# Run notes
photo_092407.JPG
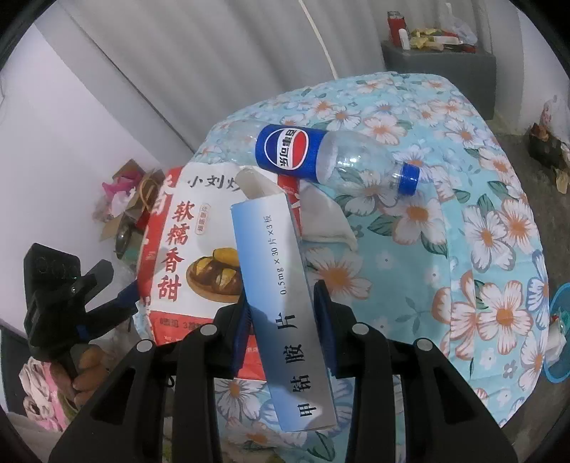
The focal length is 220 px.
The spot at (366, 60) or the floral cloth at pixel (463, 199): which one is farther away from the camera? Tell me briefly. The spot at (366, 60), by depth.
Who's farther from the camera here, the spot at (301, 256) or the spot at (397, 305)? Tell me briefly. The spot at (397, 305) is further away.
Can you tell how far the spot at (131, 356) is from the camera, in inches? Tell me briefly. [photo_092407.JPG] 2.2 inches from the camera.
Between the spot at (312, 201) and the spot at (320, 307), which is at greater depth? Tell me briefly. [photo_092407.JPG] The spot at (312, 201) lies farther out.
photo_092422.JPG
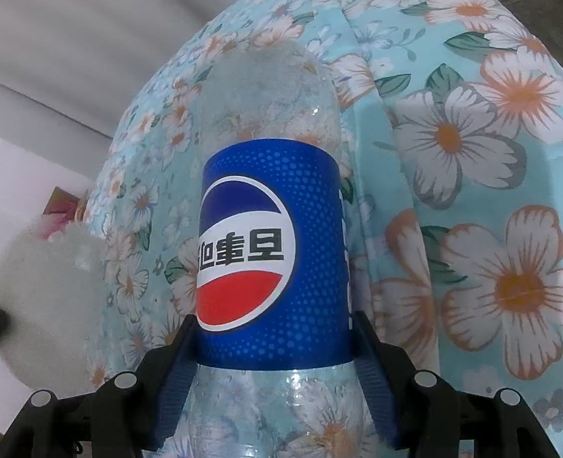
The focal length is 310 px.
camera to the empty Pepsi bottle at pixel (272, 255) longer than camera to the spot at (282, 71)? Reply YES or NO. NO
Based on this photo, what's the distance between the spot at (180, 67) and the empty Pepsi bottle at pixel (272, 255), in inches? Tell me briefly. roughly 16.1 inches
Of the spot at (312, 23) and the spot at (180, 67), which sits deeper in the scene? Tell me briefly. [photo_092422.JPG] The more distant is the spot at (180, 67).
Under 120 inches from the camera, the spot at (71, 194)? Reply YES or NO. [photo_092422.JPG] YES
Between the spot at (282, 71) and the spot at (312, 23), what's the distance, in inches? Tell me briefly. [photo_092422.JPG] That's roughly 6.0 inches.
